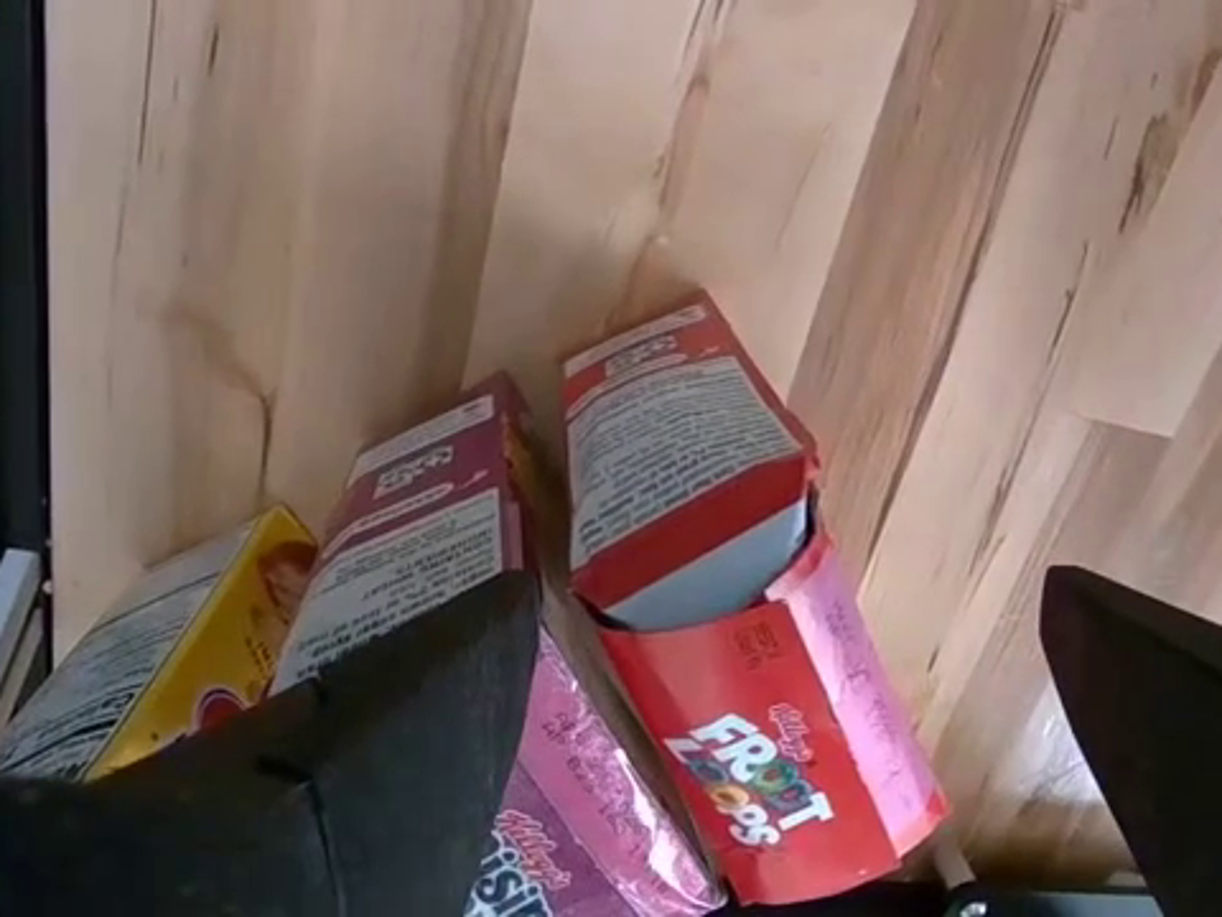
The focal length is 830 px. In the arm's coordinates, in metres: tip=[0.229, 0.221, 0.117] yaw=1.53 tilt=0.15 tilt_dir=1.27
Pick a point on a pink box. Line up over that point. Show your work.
Pink box: pixel (441, 551)
Spot straight below the gripper: (797, 583)
Offset right in the image ≈ -0.053 m
Offset up in the image ≈ -0.008 m (as if seen from straight overhead; perspective puts the point's pixel above the landing spot)
Image right, in the arm's axes = (cos(yaw), sin(yaw)) = (cos(1.53), sin(1.53)) = (0.041, 0.999)
Image up, in the arm's axes = (-sin(yaw), cos(yaw)) = (-0.999, 0.041)
Move = offset right * image right + offset up * image up = -0.053 * (0.041, 0.999) + (-0.008) * (-0.999, 0.041) = (0.006, -0.053) m
Target = tip + move = (0.229, 0.221) + (0.006, -0.053) = (0.235, 0.168) m
Distance to move = sqrt(0.006^2 + (-0.053)^2) = 0.053 m
Lined up already (within 0.02 m)? 0.053 >= 0.02, so no
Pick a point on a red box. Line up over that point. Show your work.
Red box: pixel (719, 612)
Spot straight below the gripper: (797, 583)
Offset right in the image ≈ -0.011 m
Offset up in the image ≈ -0.003 m
Image right, in the arm's axes = (cos(yaw), sin(yaw)) = (cos(1.53), sin(1.53)) = (0.041, 0.999)
Image up, in the arm's axes = (-sin(yaw), cos(yaw)) = (-0.999, 0.041)
Move = offset right * image right + offset up * image up = -0.011 * (0.041, 0.999) + (-0.003) * (-0.999, 0.041) = (0.003, -0.011) m
Target = tip + move = (0.229, 0.221) + (0.003, -0.011) = (0.232, 0.210) m
Distance to move = sqrt(0.003^2 + (-0.011)^2) = 0.011 m
Lined up already (within 0.02 m)? 0.011 < 0.02, so yes
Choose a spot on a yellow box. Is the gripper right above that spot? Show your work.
Yellow box: pixel (159, 648)
Spot straight below the gripper: (797, 583)
Offset right in the image ≈ -0.119 m
Offset up in the image ≈ -0.042 m
Image right, in the arm's axes = (cos(yaw), sin(yaw)) = (cos(1.53), sin(1.53)) = (0.041, 0.999)
Image up, in the arm's axes = (-sin(yaw), cos(yaw)) = (-0.999, 0.041)
Move = offset right * image right + offset up * image up = -0.119 * (0.041, 0.999) + (-0.042) * (-0.999, 0.041) = (0.037, -0.121) m
Target = tip + move = (0.229, 0.221) + (0.037, -0.121) = (0.266, 0.100) m
Distance to move = sqrt(0.037^2 + (-0.121)^2) = 0.127 m
Lined up (within 0.02 m)? 0.127 >= 0.02, so no
